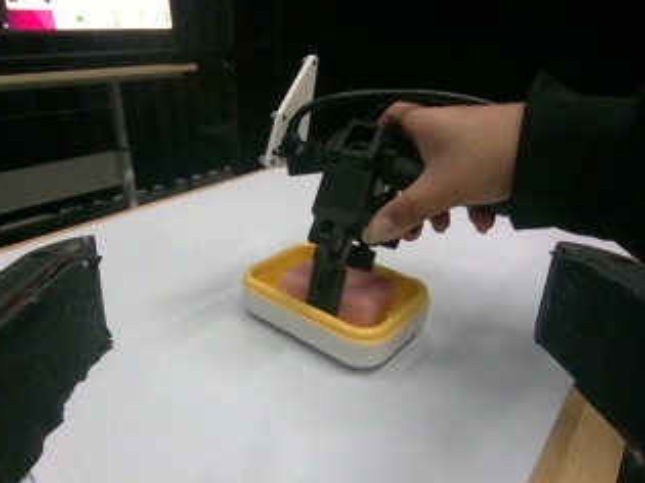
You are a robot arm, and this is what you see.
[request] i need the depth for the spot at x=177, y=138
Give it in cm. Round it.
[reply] 245 cm.
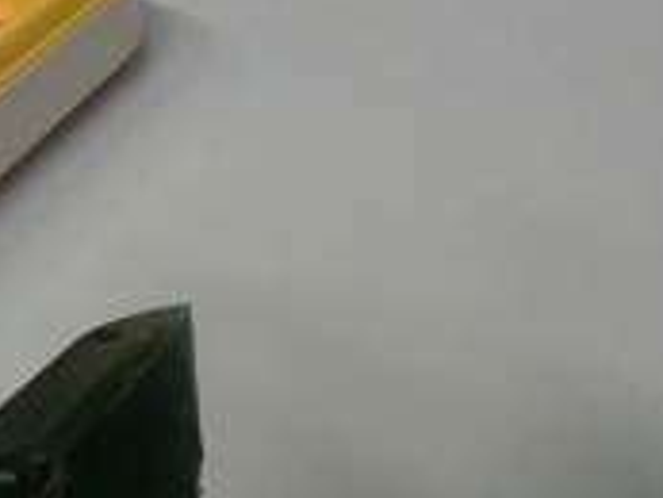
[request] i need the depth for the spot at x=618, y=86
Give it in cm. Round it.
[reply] 24 cm.
